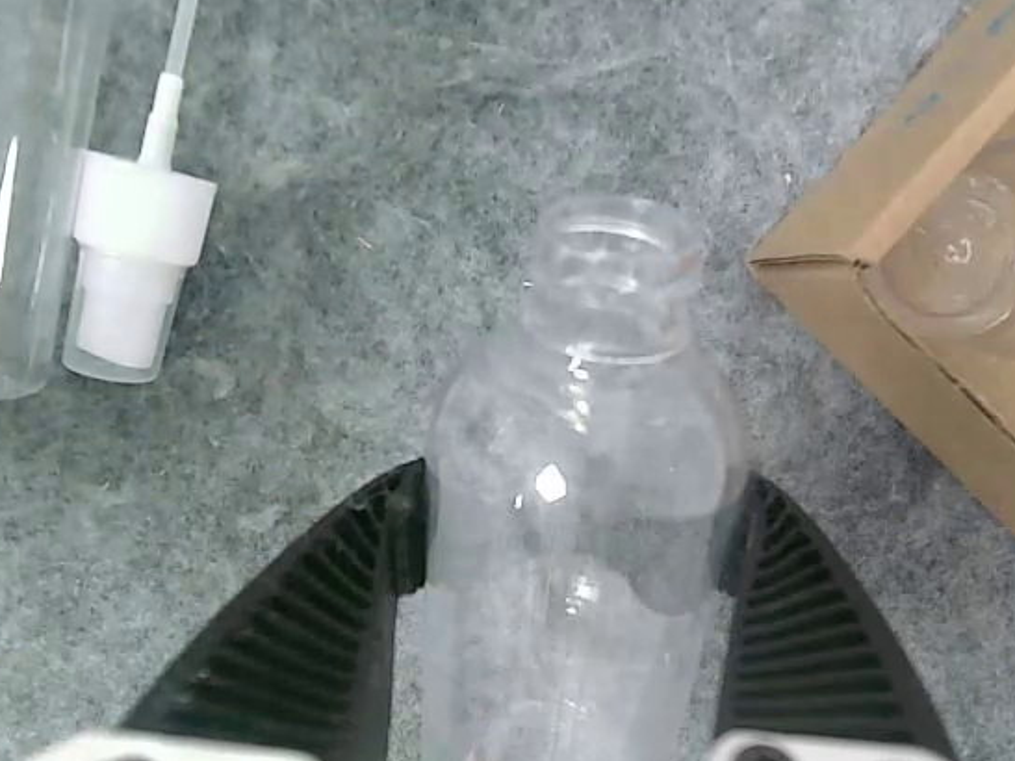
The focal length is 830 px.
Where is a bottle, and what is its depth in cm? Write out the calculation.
Position in the image: (555, 542)
Edge pixels: (430, 497), (738, 503)
Size in the image = √((738 - 430)² + (503 - 497)²) = 308 px
Actual size ≈ 4.9 cm
Depth = focal length · actual size / size in the image = 830 · 4.9 / 308 = 13.2 cm
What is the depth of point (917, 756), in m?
0.077
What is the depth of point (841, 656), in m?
0.092
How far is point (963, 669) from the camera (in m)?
0.195
